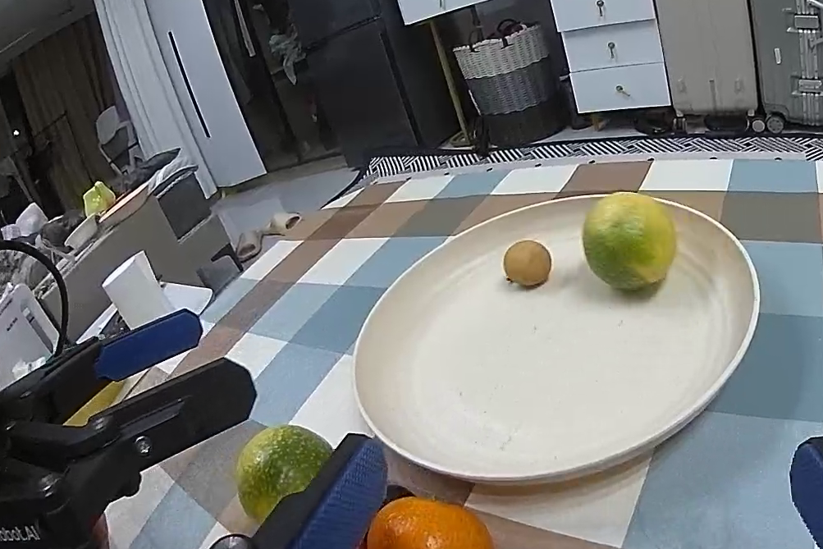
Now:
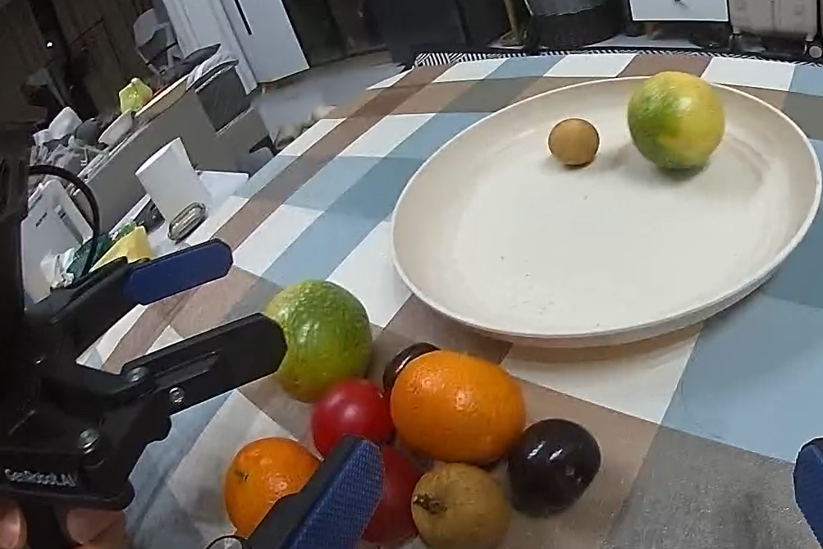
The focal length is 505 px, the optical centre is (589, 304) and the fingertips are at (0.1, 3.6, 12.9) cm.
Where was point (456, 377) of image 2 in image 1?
[425, 519]
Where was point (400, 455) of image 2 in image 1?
out of view
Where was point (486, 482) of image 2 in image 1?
out of view
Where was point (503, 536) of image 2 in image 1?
out of view
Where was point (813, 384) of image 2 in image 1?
[766, 492]
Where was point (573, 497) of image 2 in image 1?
out of view
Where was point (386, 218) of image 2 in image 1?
[347, 352]
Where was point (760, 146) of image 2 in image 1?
[702, 259]
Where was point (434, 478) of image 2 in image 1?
out of view
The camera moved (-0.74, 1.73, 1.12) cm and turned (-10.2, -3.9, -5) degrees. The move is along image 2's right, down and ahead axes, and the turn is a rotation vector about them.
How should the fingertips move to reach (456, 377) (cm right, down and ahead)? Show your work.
Same point in image 1: (425, 519)
Lens distortion: too large to triangulate
Estimated depth: about 15.1 cm
Right of the camera = (x - centre x) * depth / focal length = (456 - 589) * 15.1 / 505 = -4.0 cm
Down from the camera = (y - centre y) * depth / focal length = (377 - 304) * 15.1 / 505 = 2.2 cm
From the fingertips = (right, down, depth) - fingertips = (-4.0, 2.2, 15.1) - (0.1, 3.6, 12.9) = (-4.1, -1.4, 2.2) cm
Between the fingers? no
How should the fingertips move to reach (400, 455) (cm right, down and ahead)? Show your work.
Same point in image 1: out of view, so can't triangulate
Estimated depth: about 15.5 cm
Right of the camera: about -6.4 cm
Down from the camera: about 5.1 cm
From the fingertips = (right, down, depth) - fingertips = (-6.4, 5.1, 15.5) - (0.1, 3.6, 12.9) = (-6.5, 1.5, 2.6) cm
Between the fingers? no
